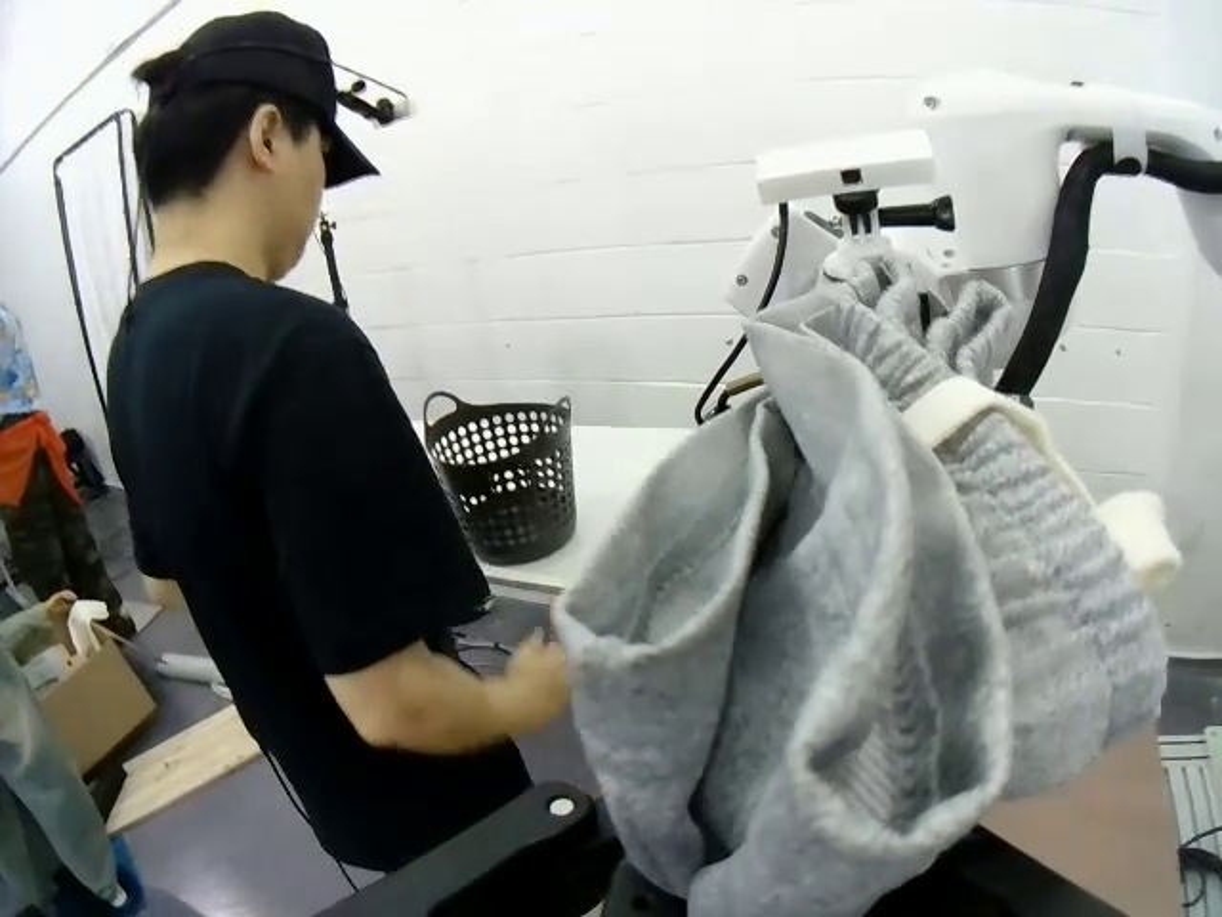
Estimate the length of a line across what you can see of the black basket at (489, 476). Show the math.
Physical span ≈ 25.9 cm
Edge pixels: (497, 406), (505, 564)
Span in pixels = √((505 - 497)² + (564 - 406)²) = 158 px
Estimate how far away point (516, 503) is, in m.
1.011
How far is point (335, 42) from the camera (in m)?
1.760
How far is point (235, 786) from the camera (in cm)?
170.5
